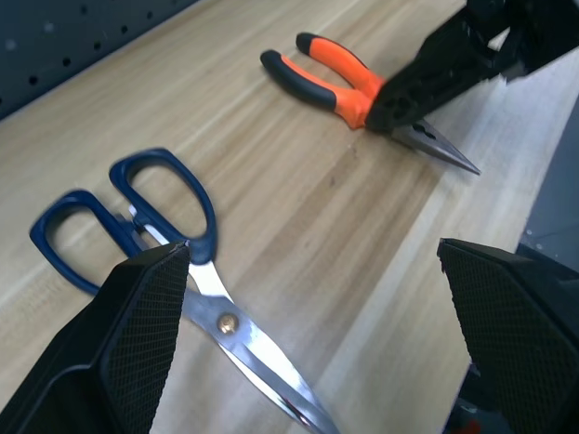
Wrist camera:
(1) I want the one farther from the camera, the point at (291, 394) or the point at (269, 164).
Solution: The point at (269, 164), by depth.
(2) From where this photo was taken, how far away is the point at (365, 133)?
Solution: It's 23.9cm away.
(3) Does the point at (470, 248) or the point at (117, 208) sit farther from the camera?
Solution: I think the point at (117, 208).
